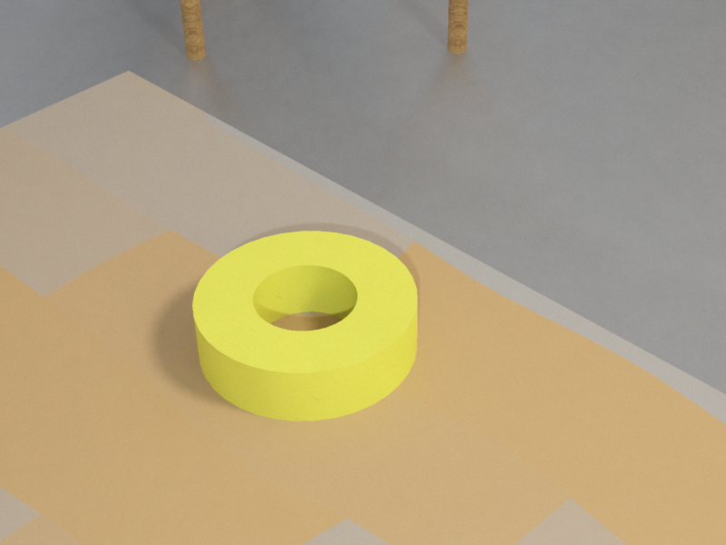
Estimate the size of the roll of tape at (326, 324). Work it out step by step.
Physical span: about 6.5 cm
Endpoints: (196, 331), (416, 320)
Span in the image = sqrt((416 - 196)^2 + (331 - 320)^2) = 220 px
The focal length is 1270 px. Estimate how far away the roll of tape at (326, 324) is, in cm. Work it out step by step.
Distance from the camera = focal length * physical span / span in the image = 1270 * 6.5 / 220 = 37.5 cm
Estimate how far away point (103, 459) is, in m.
0.360
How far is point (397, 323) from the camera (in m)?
0.375
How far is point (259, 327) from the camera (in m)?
0.375
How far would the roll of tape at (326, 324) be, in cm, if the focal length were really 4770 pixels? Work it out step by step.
Distance from the camera = focal length * physical span / span in the image = 4770 * 6.5 / 220 = 140.9 cm
